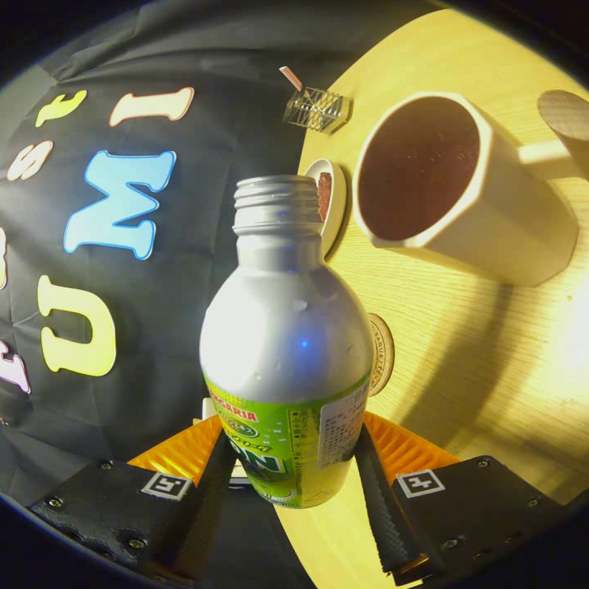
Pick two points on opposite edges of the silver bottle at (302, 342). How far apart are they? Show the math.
Real size ≈ 5.8 cm
Opposite edges: (201, 328), (374, 352)
Size in the image = √((374 - 201)² + (352 - 328)²) = 175 px
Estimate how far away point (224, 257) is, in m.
0.632
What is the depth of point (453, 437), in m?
0.144
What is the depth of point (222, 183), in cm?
59.4
